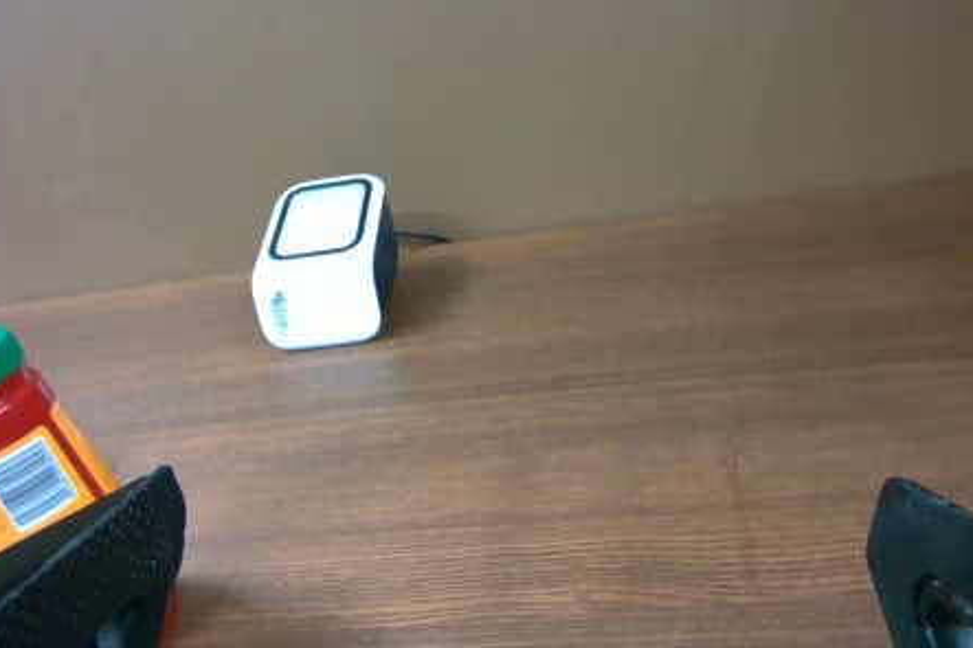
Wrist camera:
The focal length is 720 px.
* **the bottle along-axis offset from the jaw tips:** 5.4 cm
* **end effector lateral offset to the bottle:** Left 11.8 cm
